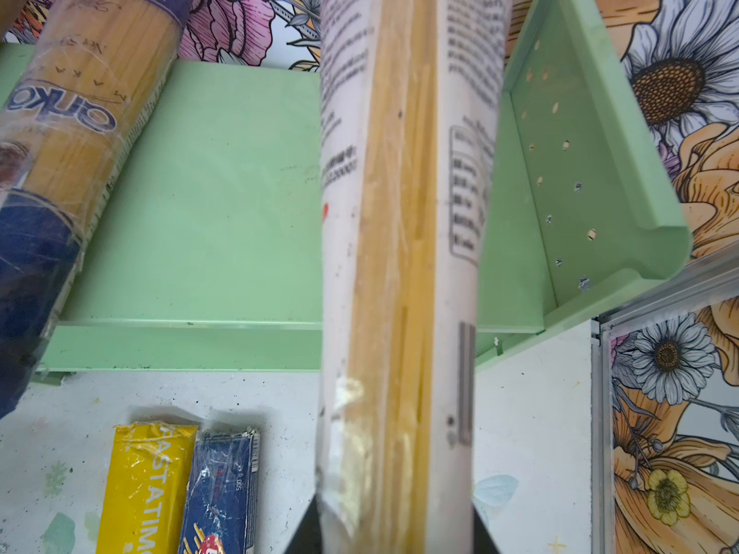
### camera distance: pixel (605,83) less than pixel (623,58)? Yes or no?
yes

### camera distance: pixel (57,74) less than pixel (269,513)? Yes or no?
yes

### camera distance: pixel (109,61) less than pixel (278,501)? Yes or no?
yes

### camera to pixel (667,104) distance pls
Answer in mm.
about 247 millimetres

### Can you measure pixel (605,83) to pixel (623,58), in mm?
about 144 millimetres

